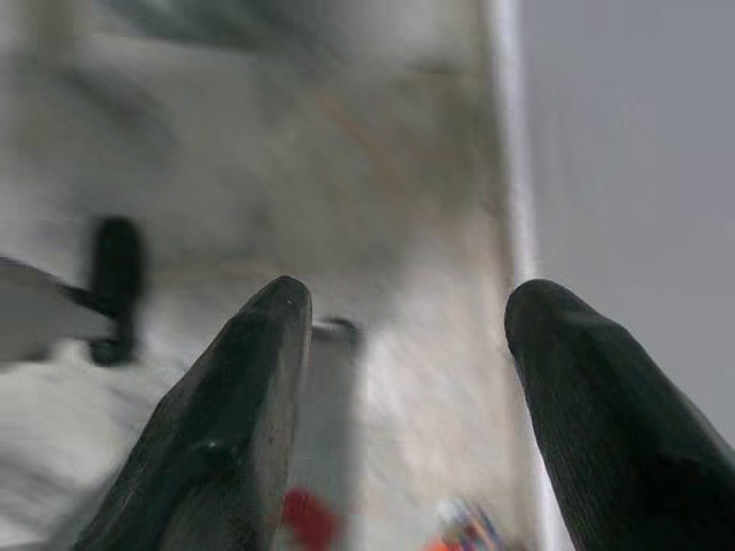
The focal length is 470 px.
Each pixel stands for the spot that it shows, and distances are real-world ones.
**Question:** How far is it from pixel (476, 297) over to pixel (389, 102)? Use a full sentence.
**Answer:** The 3D distance between pixel (476, 297) and pixel (389, 102) comes to 11.2in.

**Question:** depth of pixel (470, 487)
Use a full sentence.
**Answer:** From the lens, pixel (470, 487) is about 25.5in away.

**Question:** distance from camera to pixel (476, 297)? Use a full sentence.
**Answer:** From the viewpoint of this photo, pixel (476, 297) is 24.8in away.

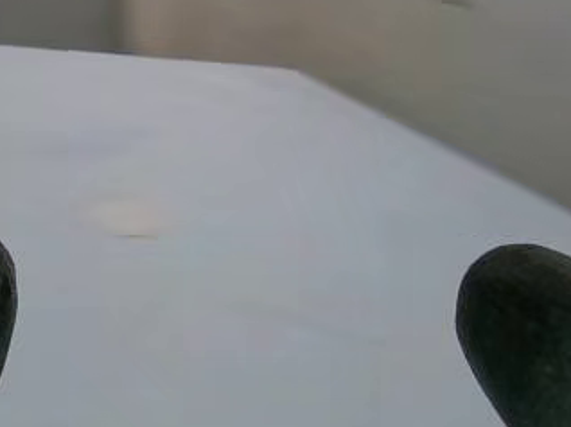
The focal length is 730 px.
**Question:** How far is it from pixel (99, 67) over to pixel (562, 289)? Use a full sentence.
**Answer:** The 3D distance between pixel (99, 67) and pixel (562, 289) comes to 32.3in.

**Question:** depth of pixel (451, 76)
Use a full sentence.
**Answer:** From the lens, pixel (451, 76) is about 37.3in away.

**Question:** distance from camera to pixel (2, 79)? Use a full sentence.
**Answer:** From the viewpoint of this photo, pixel (2, 79) is 30.7in away.

